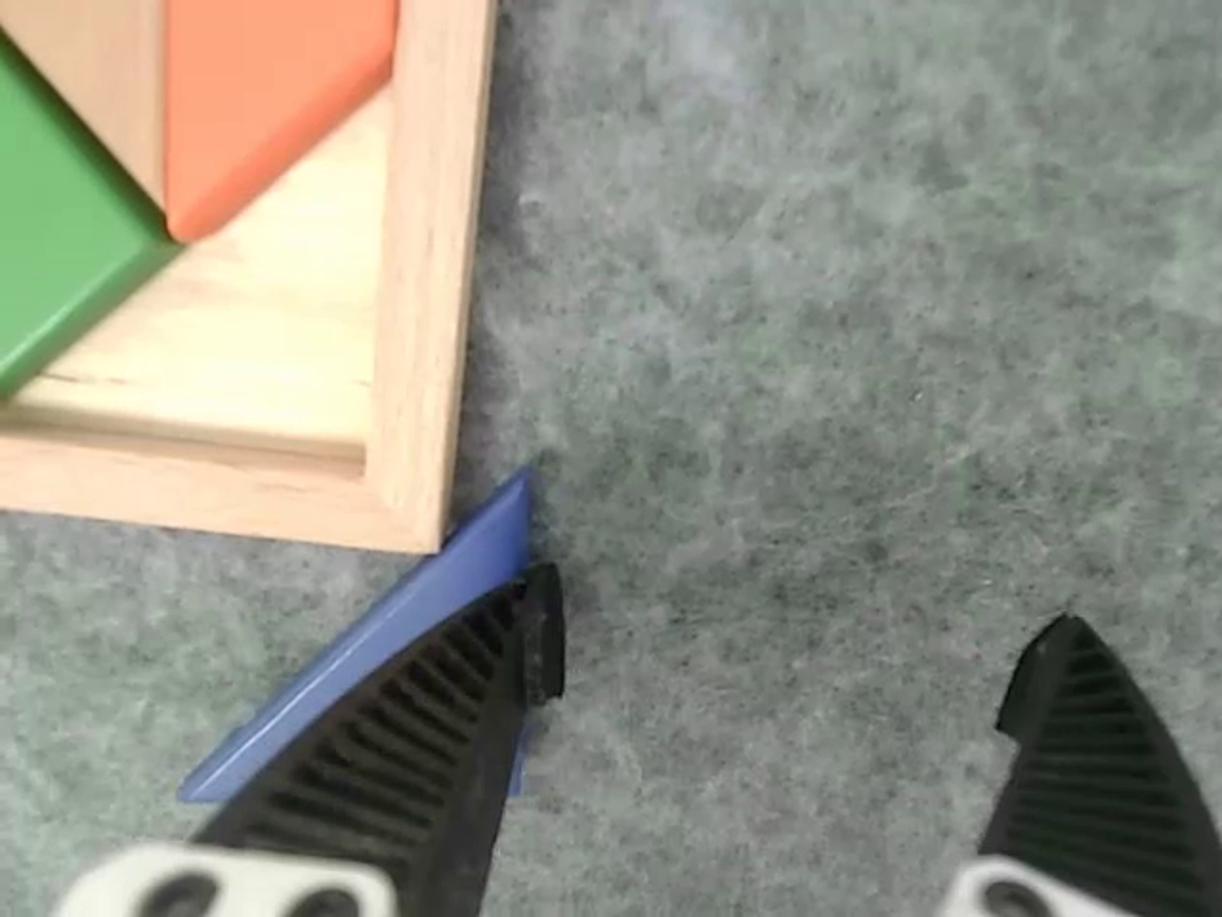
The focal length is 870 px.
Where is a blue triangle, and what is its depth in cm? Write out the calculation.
Position in the image: (485, 553)
Endpoints: (213, 801), (530, 511)
Span in pixels = √((530 - 213)² + (801 - 511)²) = 430 px
True span ≈ 6.6 cm
Depth = focal length × true span / span in pixels = 870 × 6.6 / 430 = 13.4 cm
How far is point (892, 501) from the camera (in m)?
0.13
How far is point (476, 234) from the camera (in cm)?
11.7
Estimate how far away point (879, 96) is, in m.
0.11
